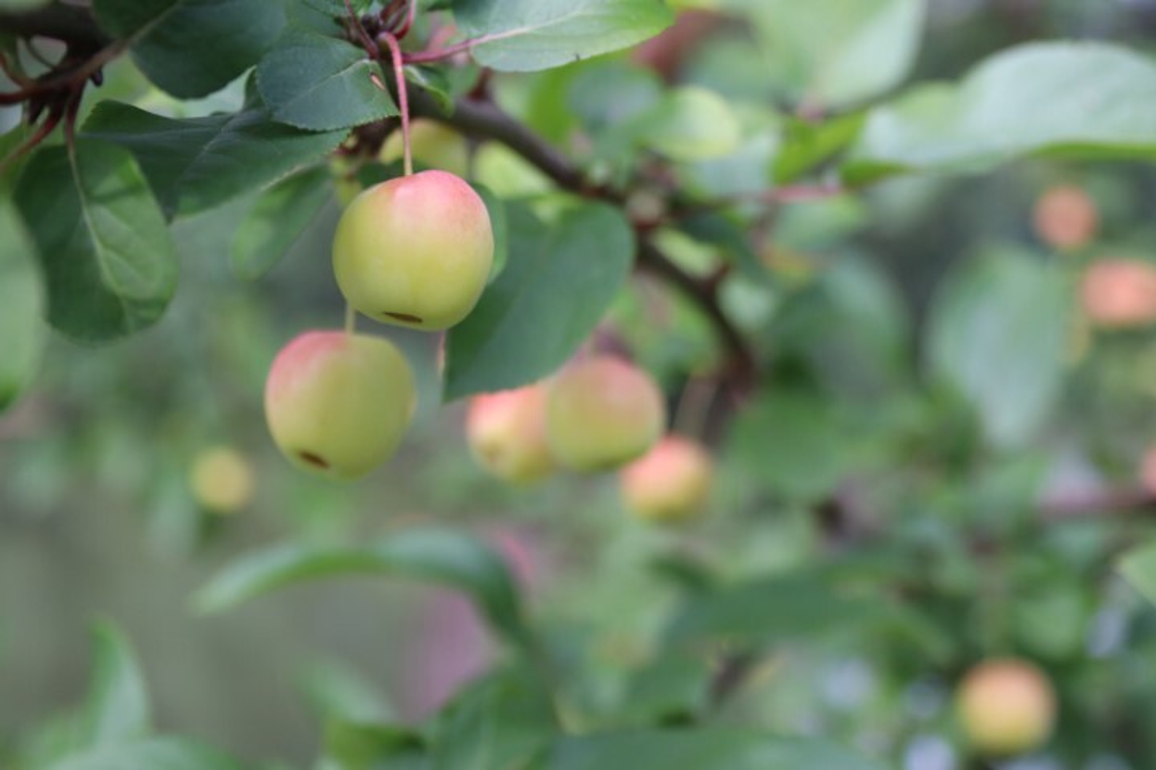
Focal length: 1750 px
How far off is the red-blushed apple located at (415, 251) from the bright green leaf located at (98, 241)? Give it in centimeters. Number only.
5.4
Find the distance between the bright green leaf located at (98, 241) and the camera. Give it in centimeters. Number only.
29.8
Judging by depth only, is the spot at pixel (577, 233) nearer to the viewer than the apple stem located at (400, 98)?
No
